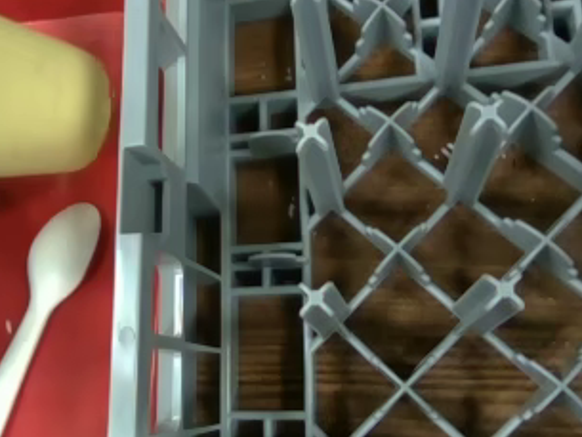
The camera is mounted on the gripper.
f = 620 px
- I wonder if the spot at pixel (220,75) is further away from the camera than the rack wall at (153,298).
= Yep
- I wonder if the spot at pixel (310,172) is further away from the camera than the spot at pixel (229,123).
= Nope
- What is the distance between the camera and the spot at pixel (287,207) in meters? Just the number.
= 0.285
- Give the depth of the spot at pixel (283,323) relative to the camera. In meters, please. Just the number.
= 0.272
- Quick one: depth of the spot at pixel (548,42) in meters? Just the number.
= 0.271
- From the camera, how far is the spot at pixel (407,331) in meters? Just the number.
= 0.265
